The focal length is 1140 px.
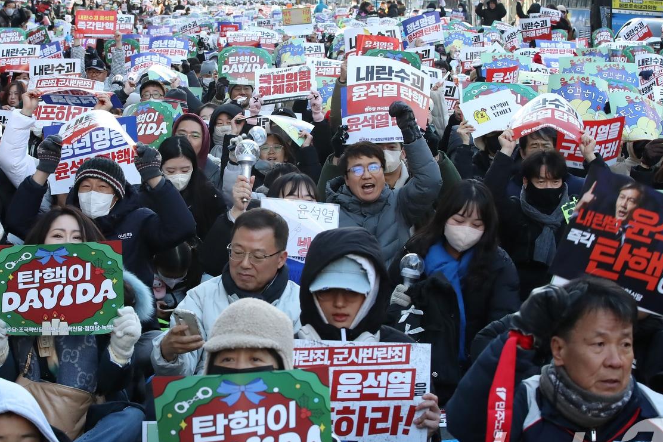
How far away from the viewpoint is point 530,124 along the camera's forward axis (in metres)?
7.36

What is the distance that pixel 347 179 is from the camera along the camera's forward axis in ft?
20.8

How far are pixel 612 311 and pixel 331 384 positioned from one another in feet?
3.20

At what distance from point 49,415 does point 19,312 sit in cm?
45

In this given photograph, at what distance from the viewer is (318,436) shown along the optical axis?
3.10 metres

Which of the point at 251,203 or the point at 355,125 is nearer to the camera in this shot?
the point at 251,203

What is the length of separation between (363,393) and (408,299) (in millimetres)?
1293

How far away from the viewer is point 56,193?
22.1 feet

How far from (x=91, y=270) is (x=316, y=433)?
1.88 metres

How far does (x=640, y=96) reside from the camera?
31.1 ft

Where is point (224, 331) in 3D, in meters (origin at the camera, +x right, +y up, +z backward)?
(-0.32, -0.33, -3.36)

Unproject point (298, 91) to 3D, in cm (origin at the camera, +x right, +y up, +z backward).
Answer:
(-29, 115, -1013)

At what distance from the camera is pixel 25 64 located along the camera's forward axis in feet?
47.1

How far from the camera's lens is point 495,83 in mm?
9769

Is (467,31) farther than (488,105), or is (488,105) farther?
(467,31)

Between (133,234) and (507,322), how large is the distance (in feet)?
8.58

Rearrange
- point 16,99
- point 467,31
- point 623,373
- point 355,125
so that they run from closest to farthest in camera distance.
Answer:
point 623,373, point 355,125, point 16,99, point 467,31

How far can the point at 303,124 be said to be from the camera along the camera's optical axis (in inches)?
332

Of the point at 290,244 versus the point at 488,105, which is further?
the point at 488,105

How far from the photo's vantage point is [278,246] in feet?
15.6

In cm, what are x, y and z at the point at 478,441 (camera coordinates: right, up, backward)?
(44, -65, -339)

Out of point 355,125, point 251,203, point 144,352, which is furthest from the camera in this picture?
point 355,125

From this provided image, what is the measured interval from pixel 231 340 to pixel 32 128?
534cm
